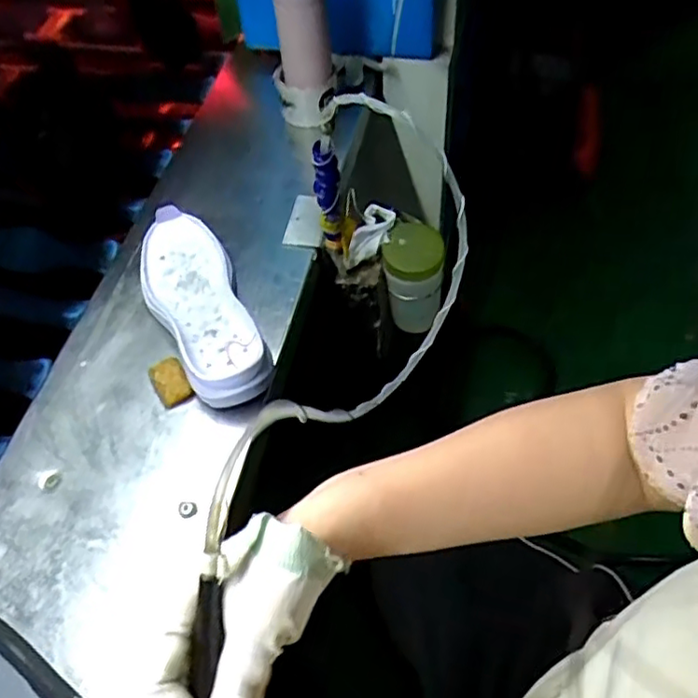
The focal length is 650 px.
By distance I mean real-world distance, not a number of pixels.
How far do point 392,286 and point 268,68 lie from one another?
0.44m

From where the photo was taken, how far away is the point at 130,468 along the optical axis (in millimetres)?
606

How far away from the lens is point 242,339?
2.156 feet

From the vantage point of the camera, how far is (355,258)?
31.75 inches

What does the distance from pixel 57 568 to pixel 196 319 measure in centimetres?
26.9

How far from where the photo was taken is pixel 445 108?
1072 mm

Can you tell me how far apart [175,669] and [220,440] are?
1.053 feet

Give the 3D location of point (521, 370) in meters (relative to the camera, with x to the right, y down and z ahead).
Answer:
(0.427, 0.054, 1.609)

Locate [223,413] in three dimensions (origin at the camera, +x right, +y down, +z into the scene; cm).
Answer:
(-12.3, 6.3, 63.3)

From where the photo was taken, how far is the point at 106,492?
0.59 m

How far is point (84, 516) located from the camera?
581 millimetres

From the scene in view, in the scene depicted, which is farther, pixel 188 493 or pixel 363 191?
pixel 363 191

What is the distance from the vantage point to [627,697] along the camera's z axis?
26.1 cm

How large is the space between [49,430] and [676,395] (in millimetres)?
556

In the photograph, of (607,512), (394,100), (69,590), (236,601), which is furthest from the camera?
(394,100)

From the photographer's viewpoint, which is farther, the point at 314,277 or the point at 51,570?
the point at 314,277

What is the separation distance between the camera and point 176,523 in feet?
1.87

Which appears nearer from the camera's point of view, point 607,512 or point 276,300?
point 607,512

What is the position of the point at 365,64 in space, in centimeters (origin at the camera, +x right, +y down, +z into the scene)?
(2.5, -43.4, 99.1)

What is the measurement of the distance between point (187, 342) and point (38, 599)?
0.858 ft

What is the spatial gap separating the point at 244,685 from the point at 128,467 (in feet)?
1.15

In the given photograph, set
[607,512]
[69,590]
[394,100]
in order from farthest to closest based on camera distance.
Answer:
[394,100] > [69,590] > [607,512]

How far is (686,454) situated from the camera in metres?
0.32
